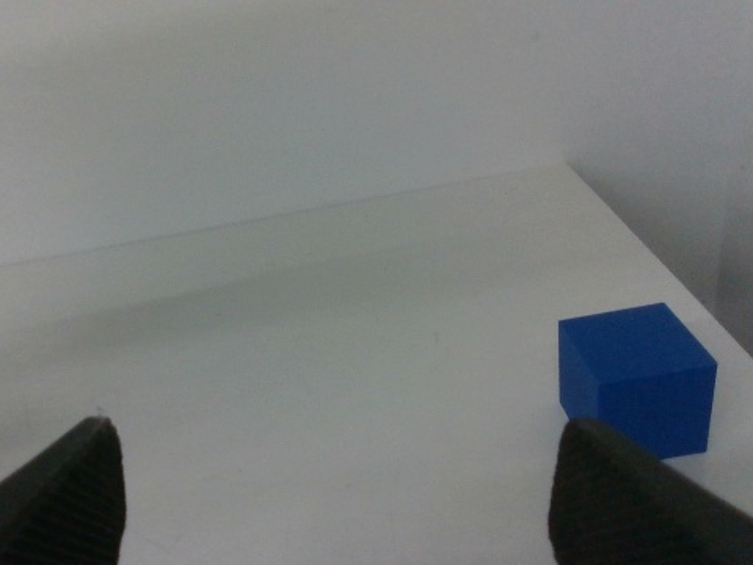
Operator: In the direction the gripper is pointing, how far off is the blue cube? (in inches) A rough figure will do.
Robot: about 6in
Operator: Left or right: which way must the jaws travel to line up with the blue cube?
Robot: right
